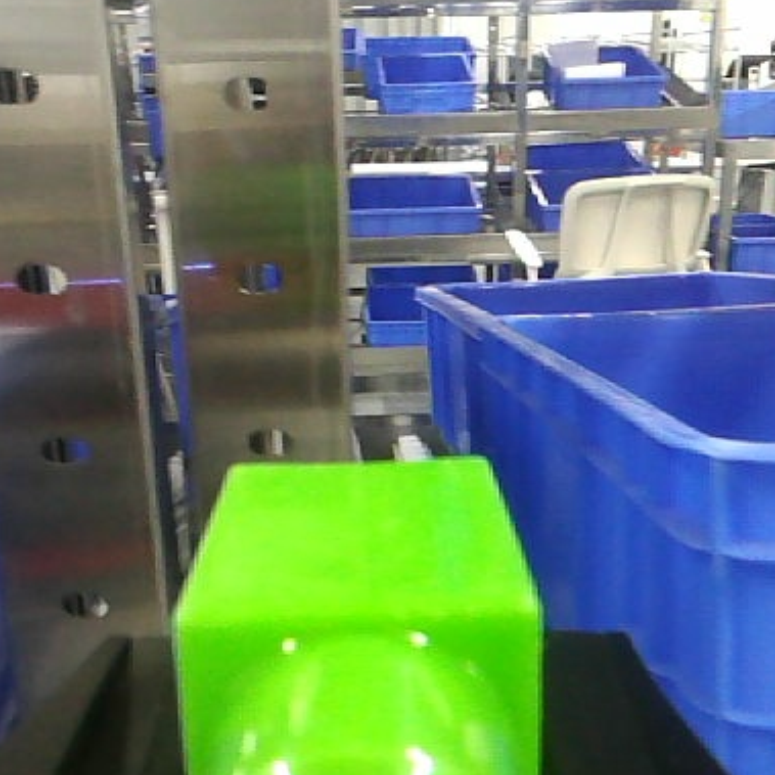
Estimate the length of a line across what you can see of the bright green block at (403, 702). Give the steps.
Actual span: about 3.2 cm
Edge pixels: (180, 702), (540, 702)
Apparent span = 540 - 180 = 360 px
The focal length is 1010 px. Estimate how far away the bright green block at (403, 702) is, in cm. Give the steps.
Distance from the camera = focal length * actual span / apparent span = 1010 * 3.2 / 360 = 9.0 cm
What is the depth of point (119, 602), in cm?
29.6
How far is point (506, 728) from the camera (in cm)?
8.8
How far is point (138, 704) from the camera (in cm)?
10.3
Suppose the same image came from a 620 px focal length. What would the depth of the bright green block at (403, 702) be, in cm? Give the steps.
Distance from the camera = focal length * actual span / apparent span = 620 * 3.2 / 360 = 5.5 cm
